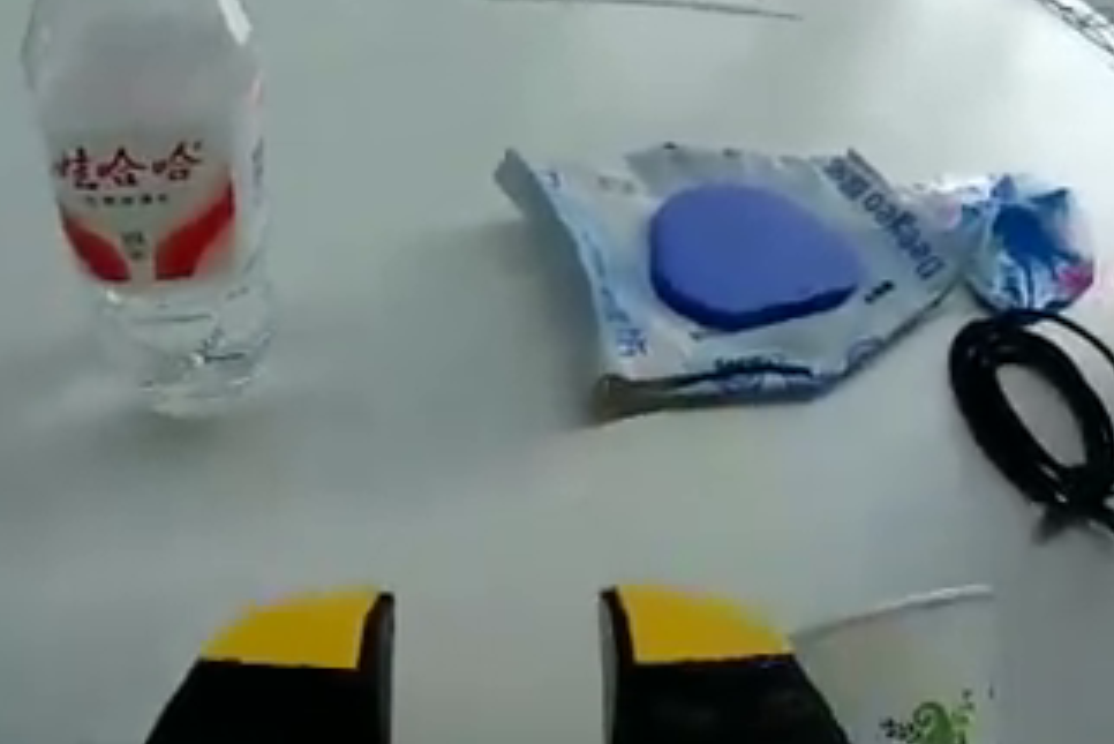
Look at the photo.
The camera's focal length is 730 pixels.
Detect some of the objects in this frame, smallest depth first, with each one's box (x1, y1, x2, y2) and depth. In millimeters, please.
blue white plastic packet: [495, 145, 965, 412], 241 mm
blue oval object: [650, 183, 865, 332], 289 mm
crumpled blue plastic wrapper: [910, 173, 1097, 311], 356 mm

